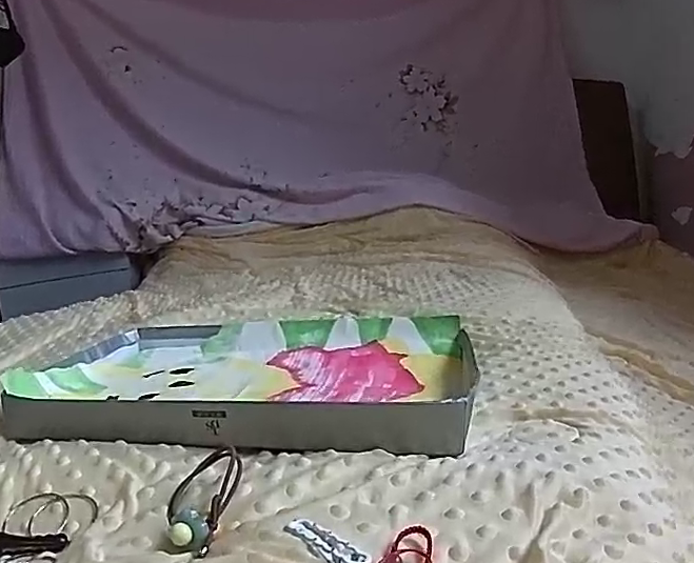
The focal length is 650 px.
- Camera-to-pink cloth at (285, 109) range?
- 1.87 metres
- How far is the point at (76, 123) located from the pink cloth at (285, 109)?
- 0.60 metres
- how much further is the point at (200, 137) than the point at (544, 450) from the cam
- 1.39 metres
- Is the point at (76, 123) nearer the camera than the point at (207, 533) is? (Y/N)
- N
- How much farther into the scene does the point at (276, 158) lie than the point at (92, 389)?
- 1.22 metres
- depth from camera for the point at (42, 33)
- 1.78 metres
